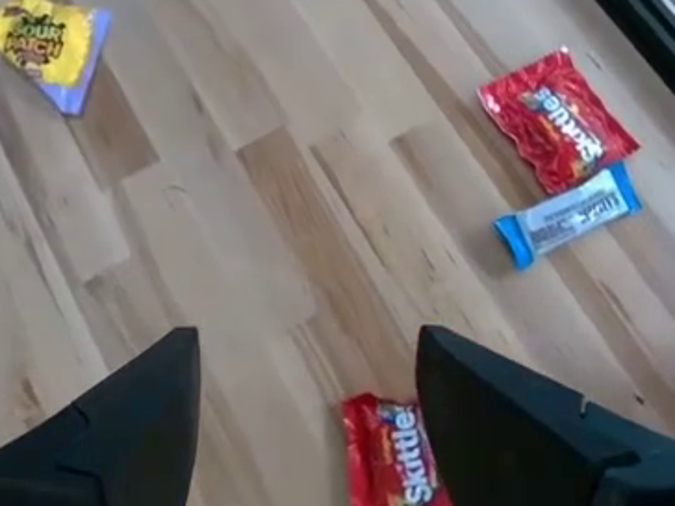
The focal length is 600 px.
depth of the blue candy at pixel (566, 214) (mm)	381
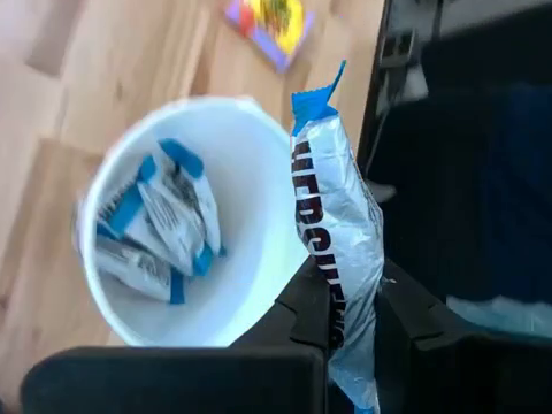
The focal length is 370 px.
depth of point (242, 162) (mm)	276
